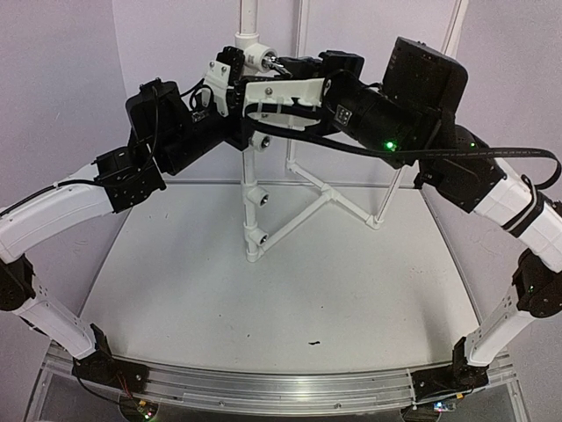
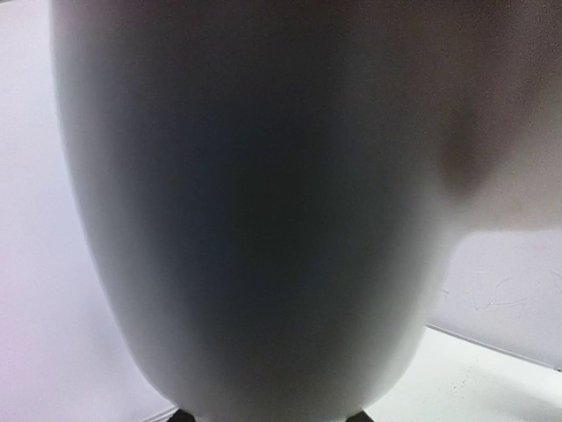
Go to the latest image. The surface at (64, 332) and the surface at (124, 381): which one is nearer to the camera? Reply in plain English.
Looking at the surface at (64, 332) and the surface at (124, 381), the camera sits closer to the surface at (64, 332).
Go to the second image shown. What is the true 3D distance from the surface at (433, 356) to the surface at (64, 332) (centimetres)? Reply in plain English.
The straight-line distance between the surface at (433, 356) and the surface at (64, 332) is 81.0 cm.
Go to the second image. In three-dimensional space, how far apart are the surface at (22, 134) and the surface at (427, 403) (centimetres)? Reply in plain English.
Measured in 3D, the distance from the surface at (22, 134) to the surface at (427, 403) is 92.2 cm.
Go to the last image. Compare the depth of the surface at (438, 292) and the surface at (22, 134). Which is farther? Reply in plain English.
For the surface at (438, 292) versus the surface at (22, 134), the deeper object is the surface at (438, 292).
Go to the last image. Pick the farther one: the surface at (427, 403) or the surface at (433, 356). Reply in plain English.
Comparing how far the surface at (427, 403) and the surface at (433, 356) are from the camera, the farther is the surface at (433, 356).
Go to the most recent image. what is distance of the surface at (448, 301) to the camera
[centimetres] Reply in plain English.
The estimated depth of the surface at (448, 301) from the camera is 66.7 cm.
